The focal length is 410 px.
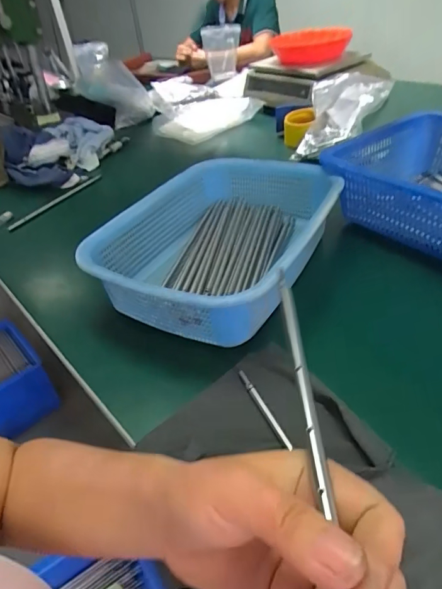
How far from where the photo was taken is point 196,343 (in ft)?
1.53

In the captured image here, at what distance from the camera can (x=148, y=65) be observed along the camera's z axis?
56.22 inches

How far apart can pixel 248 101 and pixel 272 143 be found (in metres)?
0.16

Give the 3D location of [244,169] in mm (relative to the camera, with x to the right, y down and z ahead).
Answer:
(37, -194, 640)

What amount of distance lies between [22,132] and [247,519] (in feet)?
3.02

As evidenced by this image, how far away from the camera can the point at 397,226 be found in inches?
22.58

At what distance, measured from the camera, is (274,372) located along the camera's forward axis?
42.1cm

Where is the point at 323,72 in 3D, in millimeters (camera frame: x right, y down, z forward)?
(227, -491, 912)

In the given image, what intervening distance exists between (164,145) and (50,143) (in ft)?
0.86

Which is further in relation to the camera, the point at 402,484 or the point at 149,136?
the point at 149,136

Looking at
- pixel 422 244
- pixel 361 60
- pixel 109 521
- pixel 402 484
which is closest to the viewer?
pixel 109 521

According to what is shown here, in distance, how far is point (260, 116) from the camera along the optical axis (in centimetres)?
105.3

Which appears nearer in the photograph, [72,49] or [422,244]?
[422,244]

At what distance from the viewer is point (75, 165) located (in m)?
0.86

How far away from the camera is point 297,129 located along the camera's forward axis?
34.59 inches

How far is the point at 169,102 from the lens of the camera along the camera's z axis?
102.9 cm

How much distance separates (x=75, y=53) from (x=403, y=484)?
1322 mm

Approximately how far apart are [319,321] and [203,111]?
733mm

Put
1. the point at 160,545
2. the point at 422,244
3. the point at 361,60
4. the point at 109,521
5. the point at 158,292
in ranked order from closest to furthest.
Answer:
the point at 160,545 → the point at 109,521 → the point at 158,292 → the point at 422,244 → the point at 361,60

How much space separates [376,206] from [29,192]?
651mm

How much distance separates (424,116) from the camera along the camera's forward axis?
0.64 metres

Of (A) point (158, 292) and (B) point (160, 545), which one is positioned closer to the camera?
(B) point (160, 545)

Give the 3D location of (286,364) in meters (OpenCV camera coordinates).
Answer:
(0.067, 0.071, 0.423)
